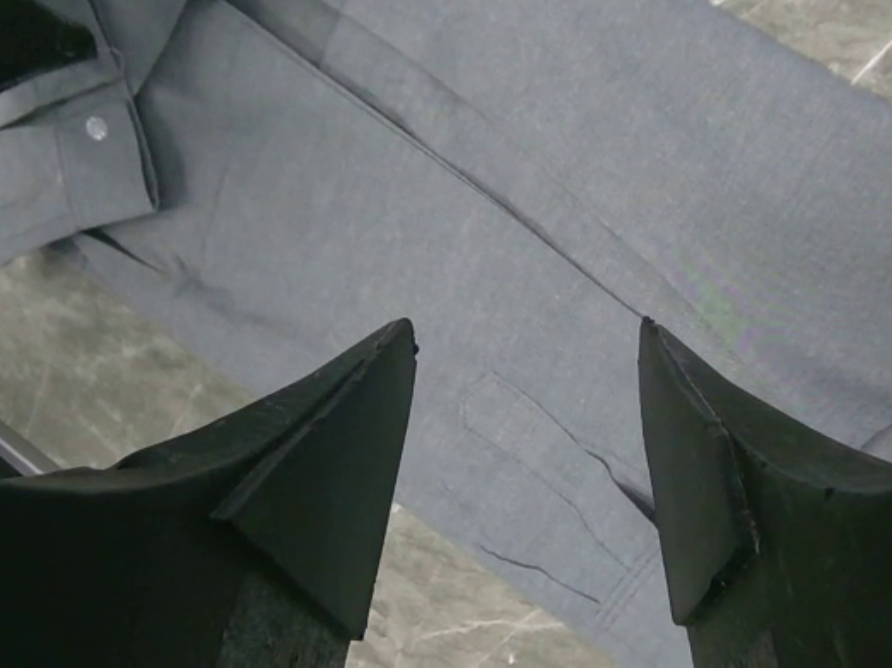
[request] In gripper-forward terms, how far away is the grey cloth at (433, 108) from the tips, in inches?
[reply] The grey cloth at (433, 108): 5.9in.
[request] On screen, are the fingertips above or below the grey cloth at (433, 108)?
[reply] The fingertips appear below the grey cloth at (433, 108) in the image.
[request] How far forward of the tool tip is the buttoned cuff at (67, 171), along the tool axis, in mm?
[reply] Roughly 167mm ahead of the tips.
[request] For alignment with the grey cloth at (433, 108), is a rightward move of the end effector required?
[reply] No
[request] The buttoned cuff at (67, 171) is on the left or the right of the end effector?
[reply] Left, that's it.
